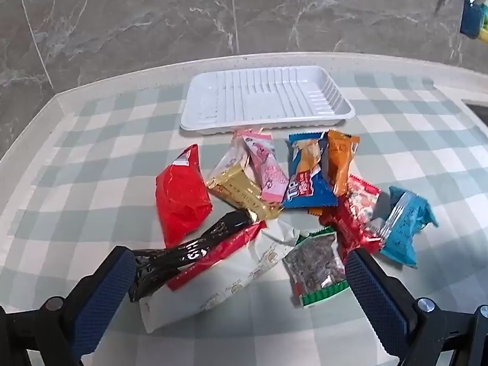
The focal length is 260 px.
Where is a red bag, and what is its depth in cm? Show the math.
Pixel: (180, 197)
Endpoints: (155, 202), (207, 189)
Size in pixels = √((207 - 155)² + (202 - 189)²) = 54 px
True size ≈ 6.9 cm
Depth = focal length × true size / size in pixels = 260 × 6.9 / 54 = 33.2 cm
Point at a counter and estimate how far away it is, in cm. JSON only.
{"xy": [55, 105], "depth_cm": 56.8}
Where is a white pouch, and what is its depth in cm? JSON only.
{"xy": [223, 280], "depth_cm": 25.2}
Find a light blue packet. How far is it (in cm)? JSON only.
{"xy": [404, 226], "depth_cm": 24.9}
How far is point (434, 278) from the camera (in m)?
0.24
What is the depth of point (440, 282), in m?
0.23
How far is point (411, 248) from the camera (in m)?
0.24
